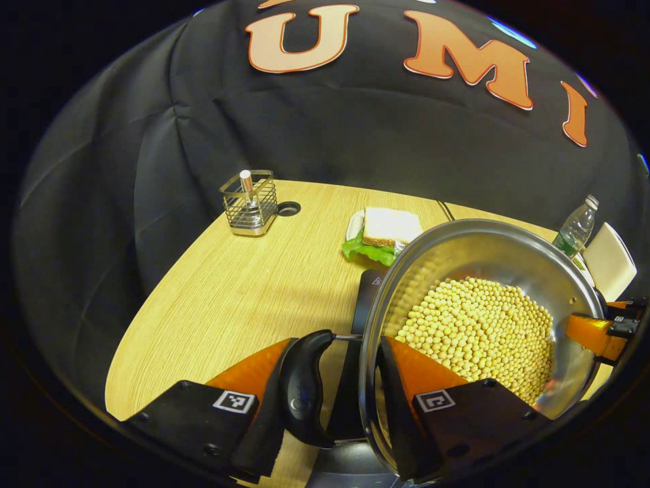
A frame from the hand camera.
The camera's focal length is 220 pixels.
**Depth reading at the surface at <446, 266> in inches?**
6.9

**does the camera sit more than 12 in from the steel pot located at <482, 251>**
nope

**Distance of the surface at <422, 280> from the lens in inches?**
6.5

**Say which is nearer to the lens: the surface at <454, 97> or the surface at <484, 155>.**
surface at <454, 97>

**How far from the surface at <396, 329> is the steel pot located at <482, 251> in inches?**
4.8

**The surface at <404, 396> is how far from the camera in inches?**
2.4

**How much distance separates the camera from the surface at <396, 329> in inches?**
5.9

